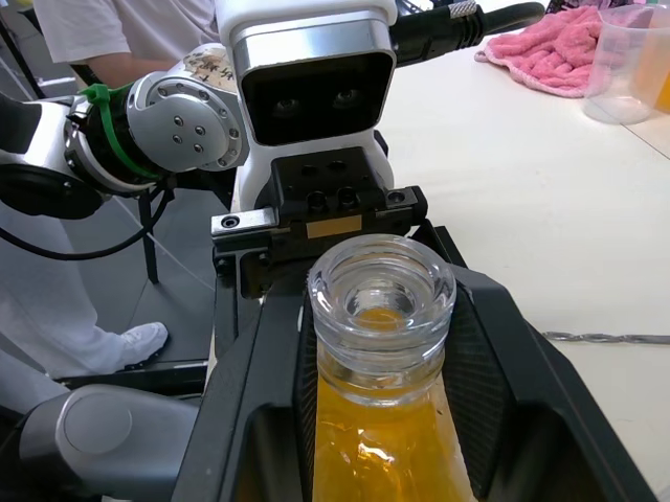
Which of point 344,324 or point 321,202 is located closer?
point 344,324

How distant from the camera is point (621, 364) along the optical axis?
0.223 meters

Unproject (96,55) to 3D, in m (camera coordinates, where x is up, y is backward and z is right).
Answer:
(0.368, -0.782, -0.460)

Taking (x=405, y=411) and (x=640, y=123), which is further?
(x=640, y=123)

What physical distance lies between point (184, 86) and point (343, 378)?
180mm

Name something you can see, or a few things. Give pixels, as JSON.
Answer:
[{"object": "round clear glass stopper", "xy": [383, 294]}]

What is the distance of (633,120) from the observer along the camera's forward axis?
408 mm

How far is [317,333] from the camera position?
80 millimetres

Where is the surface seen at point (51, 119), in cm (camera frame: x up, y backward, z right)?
(7.9, -25.3, -17.7)

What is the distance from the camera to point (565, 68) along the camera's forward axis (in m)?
0.495

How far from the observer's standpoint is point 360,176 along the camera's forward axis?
0.434 ft

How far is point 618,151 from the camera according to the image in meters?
0.380

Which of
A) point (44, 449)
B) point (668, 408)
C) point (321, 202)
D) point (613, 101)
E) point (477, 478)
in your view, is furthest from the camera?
point (613, 101)

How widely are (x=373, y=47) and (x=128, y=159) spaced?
197mm

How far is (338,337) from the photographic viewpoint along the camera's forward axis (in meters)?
0.077

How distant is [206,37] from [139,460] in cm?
84.1

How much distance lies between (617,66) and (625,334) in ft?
0.946

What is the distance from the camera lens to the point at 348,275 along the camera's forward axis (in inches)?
3.44
